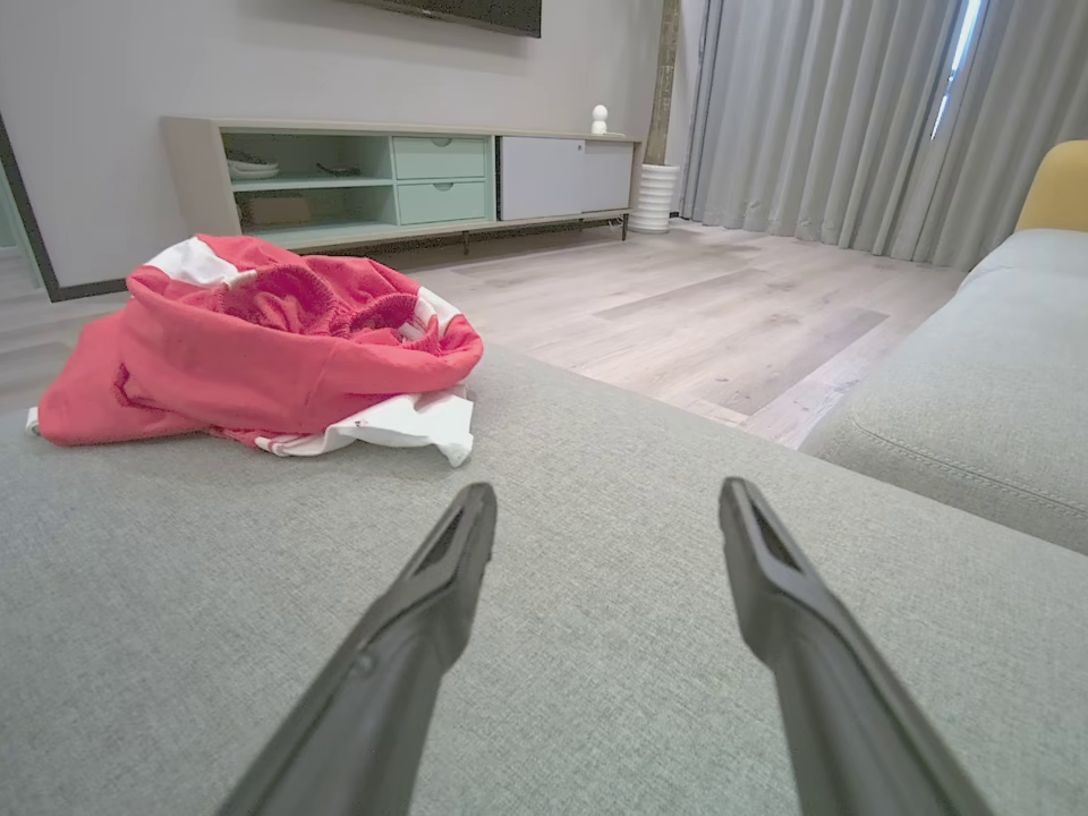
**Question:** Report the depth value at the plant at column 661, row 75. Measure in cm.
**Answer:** Around 300.6 cm

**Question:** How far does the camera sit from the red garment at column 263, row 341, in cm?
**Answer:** Around 28.5 cm

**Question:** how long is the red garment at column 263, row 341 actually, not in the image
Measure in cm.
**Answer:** Around 25.2 cm

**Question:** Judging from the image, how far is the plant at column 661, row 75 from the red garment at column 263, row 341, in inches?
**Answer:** Around 134.5 in

